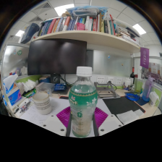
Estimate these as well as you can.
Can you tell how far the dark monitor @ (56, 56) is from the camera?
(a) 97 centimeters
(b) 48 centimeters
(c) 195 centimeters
b
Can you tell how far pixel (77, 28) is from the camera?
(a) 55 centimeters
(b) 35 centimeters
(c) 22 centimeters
b
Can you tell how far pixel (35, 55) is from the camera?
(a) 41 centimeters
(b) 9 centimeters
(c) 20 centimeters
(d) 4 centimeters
a
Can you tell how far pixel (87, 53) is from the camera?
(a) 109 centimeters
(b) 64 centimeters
b
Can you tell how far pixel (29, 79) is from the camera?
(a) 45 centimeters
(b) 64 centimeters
a
